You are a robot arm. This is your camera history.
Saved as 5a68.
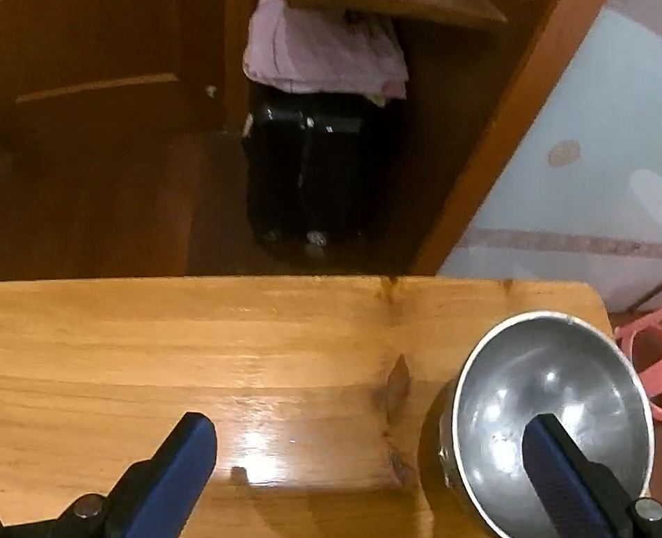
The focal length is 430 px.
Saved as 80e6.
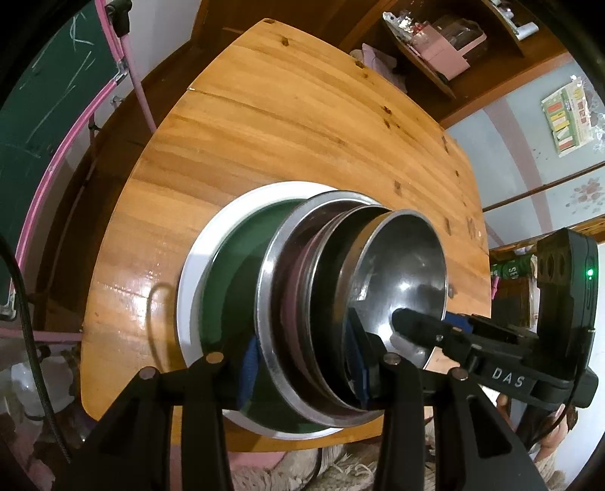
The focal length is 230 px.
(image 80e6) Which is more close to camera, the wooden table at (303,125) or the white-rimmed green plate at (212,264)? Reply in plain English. Of the wooden table at (303,125) and the white-rimmed green plate at (212,264), the lower depth value goes to the white-rimmed green plate.
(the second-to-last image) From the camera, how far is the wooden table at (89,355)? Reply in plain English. The range from the camera to the wooden table at (89,355) is 200 millimeters.
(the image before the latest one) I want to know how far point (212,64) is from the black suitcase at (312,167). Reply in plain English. The direct distance between point (212,64) and the black suitcase at (312,167) works out to 517 millimeters.
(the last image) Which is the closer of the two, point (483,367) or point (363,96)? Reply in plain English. Weighing point (483,367) against point (363,96) for camera distance, the nearer is point (483,367).
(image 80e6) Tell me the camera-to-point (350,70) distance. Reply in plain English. The depth of point (350,70) is 330 millimeters.
